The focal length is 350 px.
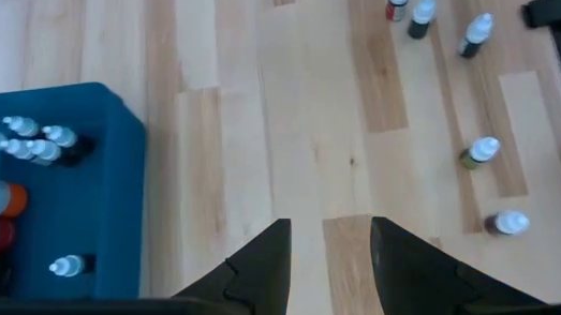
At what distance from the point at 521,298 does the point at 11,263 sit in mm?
436

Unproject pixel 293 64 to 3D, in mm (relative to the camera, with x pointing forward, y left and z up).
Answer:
(352, -14, 93)

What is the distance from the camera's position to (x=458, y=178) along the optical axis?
0.29 metres

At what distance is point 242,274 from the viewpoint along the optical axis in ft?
0.22

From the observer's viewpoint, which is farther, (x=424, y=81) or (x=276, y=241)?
(x=424, y=81)

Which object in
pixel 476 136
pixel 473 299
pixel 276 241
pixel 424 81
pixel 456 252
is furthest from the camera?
pixel 424 81

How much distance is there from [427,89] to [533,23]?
0.375 ft

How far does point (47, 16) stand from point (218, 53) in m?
0.22

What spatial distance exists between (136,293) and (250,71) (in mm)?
238

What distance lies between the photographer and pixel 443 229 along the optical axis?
286 mm

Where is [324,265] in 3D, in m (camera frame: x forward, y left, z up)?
(0.297, -0.039, -0.094)

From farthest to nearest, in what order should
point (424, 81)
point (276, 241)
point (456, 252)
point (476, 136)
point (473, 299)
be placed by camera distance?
point (424, 81) → point (476, 136) → point (456, 252) → point (276, 241) → point (473, 299)

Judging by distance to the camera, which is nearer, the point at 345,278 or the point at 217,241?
the point at 345,278

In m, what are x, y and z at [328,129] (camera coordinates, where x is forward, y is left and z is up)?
(0.328, -0.046, 0.027)

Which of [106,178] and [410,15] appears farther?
[410,15]

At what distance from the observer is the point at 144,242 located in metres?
0.33

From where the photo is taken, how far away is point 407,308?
2.91 inches

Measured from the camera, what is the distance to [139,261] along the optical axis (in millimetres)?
328

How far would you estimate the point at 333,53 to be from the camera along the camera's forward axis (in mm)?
347

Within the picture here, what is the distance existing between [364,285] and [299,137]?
14.5 cm

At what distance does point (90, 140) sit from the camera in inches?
14.67

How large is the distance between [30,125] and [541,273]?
47.8 cm

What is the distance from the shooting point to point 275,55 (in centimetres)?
35.9
